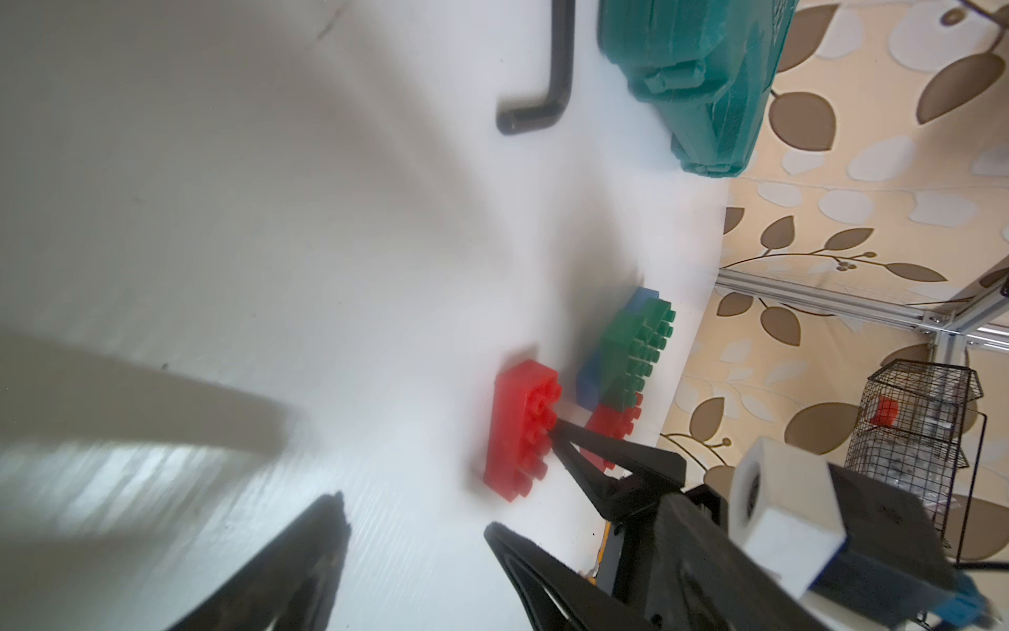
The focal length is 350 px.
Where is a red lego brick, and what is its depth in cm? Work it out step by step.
Position in the image: (527, 388)
Opposite edges: (490, 427), (546, 433)
Size in pixels = √((546 - 490)² + (433 - 427)²) = 56 px
True size ≈ 3.0 cm
Distance from the camera = focal length × true size / size in pixels = 350 × 3.0 / 56 = 18.8 cm
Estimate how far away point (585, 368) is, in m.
0.272
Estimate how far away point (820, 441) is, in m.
0.703
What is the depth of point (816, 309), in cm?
78.4
